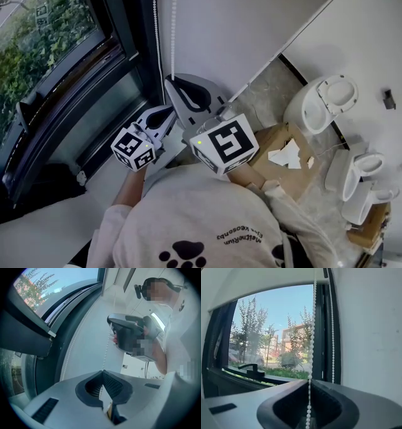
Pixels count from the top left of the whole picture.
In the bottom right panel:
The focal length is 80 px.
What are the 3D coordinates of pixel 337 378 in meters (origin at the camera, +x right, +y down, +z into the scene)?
(0.094, 0.080, 0.205)

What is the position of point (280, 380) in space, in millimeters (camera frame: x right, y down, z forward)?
(-94, 146, 373)

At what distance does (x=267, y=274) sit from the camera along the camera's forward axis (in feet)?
0.96

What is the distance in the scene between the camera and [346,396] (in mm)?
63

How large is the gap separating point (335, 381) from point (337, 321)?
0.562 feet

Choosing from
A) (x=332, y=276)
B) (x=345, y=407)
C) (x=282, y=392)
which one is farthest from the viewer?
(x=332, y=276)

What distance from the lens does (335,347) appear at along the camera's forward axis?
217 millimetres

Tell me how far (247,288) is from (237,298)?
0.215ft

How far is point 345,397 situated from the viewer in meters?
0.06

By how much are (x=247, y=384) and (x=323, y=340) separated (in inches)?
13.57

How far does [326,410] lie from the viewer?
0.07 meters

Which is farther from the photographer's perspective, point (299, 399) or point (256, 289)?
point (256, 289)

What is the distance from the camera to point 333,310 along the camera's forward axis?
8.94 inches

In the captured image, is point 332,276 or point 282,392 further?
point 332,276

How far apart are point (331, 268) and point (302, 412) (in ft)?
1.50

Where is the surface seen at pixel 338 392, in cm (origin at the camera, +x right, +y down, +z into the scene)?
(3.4, 4.3, 7.1)

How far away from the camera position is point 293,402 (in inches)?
3.02

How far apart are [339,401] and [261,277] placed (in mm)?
500

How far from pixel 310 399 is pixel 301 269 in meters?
0.43

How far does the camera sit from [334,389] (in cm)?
7.6

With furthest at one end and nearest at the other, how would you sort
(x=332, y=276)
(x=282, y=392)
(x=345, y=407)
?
1. (x=332, y=276)
2. (x=282, y=392)
3. (x=345, y=407)

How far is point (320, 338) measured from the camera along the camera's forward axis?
0.874 ft

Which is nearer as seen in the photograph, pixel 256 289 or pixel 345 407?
pixel 345 407
